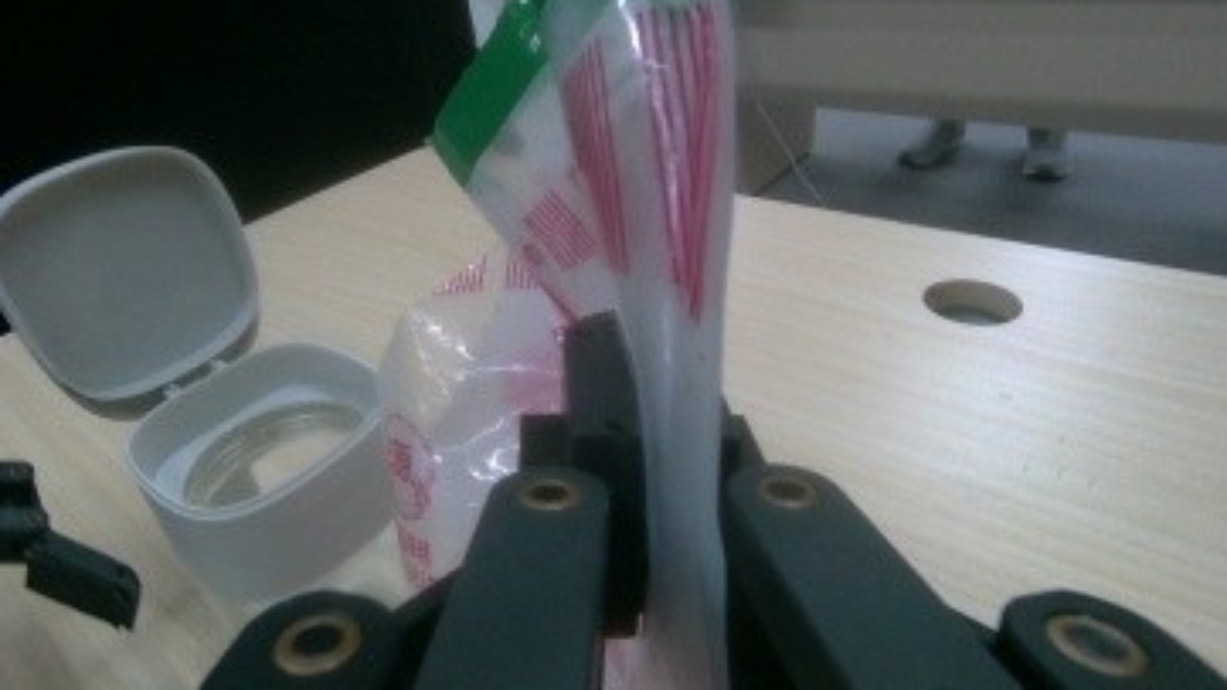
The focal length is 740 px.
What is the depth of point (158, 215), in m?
0.241
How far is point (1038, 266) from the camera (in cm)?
43.9
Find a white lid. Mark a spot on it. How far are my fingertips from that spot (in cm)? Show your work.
Where the fingertips would meet: at (611, 362), depth ~ 11.2 cm
White lid: at (117, 260), depth ~ 23.4 cm
Ahead = object depth - fingertip depth = 23.4 - 11.2 = 12.2 cm
Right of the fingertips ~ -14.7 cm
Down from the fingertips ~ -2.6 cm
Straight-line distance = sqrt(ahead**2 + right**2 + down**2) = sqrt(12.2**2 + (-14.7)**2 + (-2.6)**2) = 19.3 cm
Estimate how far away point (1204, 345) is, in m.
0.361
